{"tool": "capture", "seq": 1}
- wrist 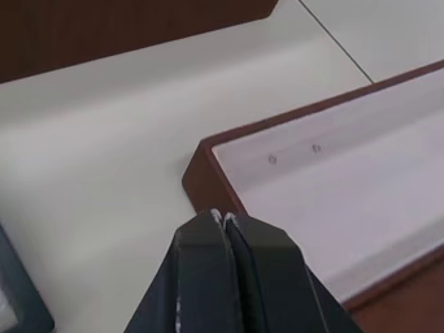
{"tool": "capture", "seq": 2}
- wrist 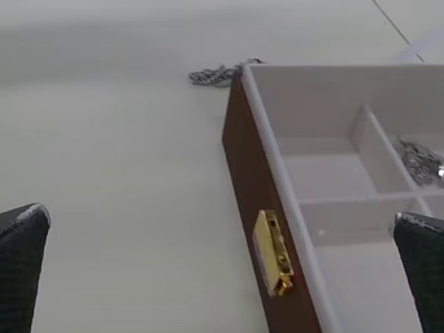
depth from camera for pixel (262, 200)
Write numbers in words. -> Twenty-four centimetres.
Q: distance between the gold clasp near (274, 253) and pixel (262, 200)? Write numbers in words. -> Three centimetres.
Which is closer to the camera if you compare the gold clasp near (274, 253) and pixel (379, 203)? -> The gold clasp near (274, 253).
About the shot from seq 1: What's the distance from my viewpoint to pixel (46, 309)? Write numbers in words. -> Thirteen centimetres.
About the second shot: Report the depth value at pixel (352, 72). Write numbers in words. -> Twenty-nine centimetres.
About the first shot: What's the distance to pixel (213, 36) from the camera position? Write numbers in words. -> Twenty-two centimetres.
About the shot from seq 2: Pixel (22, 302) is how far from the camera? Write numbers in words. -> Eight centimetres.
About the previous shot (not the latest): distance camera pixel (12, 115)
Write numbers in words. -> Eighteen centimetres.
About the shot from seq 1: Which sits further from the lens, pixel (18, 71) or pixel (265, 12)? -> Pixel (265, 12).
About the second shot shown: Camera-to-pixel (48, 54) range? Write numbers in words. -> Thirty-six centimetres.
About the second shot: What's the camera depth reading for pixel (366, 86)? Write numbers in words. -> Thirty centimetres.
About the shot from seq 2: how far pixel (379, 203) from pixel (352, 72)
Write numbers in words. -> Eight centimetres.
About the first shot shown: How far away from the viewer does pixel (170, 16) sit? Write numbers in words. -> Twenty centimetres.
